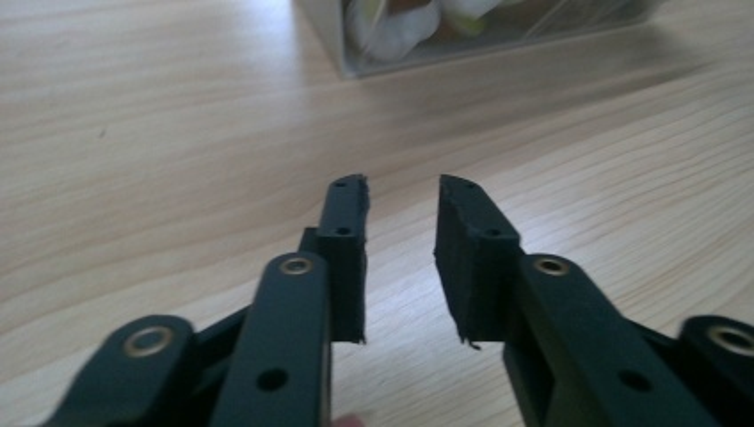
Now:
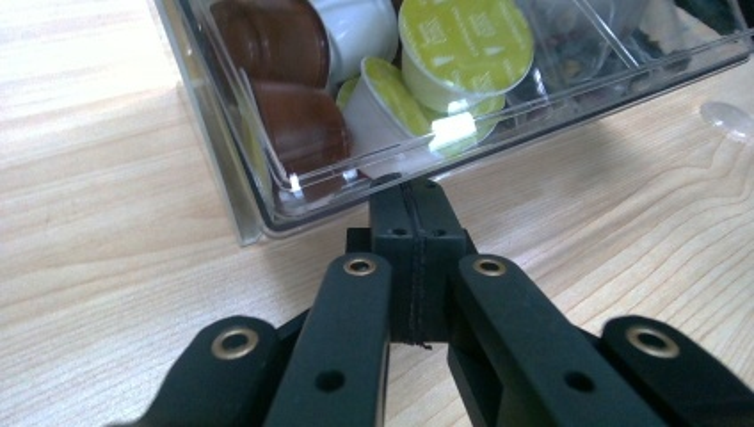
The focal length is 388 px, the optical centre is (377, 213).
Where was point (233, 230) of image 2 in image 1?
[339, 67]
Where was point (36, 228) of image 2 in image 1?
[194, 57]
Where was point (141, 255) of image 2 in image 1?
[270, 77]
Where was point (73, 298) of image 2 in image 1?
[224, 97]
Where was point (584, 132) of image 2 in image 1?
[637, 31]
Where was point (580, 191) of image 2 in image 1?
[631, 69]
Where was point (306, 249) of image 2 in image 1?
[395, 85]
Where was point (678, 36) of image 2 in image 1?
out of view
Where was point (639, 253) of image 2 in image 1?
[686, 113]
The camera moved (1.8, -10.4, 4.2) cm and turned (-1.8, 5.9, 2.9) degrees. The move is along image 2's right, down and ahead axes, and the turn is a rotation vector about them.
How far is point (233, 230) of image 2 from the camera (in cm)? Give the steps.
Match in image 1: (339, 67)
Lens distortion: small
Without the rotation = (339, 67) rotated by (1.8, -5.9, -2.9) degrees = (289, 54)
Shift in y = 54 - 230 = -176 px
Pixels from centre = 54 - 213 = -159 px
Depth = (focal length * move down - pixels from centre * move ahead) / shift = (388 * (-10.4) - (-159) * 4.2) / (-176) = (-4035.2 - (-667.8)) / (-176) = -3367.4 / (-176) = 19.1 cm
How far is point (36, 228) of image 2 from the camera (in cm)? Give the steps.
Match in image 1: (194, 57)
Lens distortion: small
Without the rotation = (194, 57) rotated by (1.8, -5.9, -2.9) degrees = (131, 44)
Shift in y = 44 - 228 = -184 px
Pixels from centre = 44 - 213 = -169 px
Depth = (focal length * move down - pixels from centre * move ahead) / shift = (388 * (-10.4) - (-169) * 4.2) / (-184) = (-4035.2 - (-709.8)) / (-184) = -3325.4 / (-184) = 18.1 cm
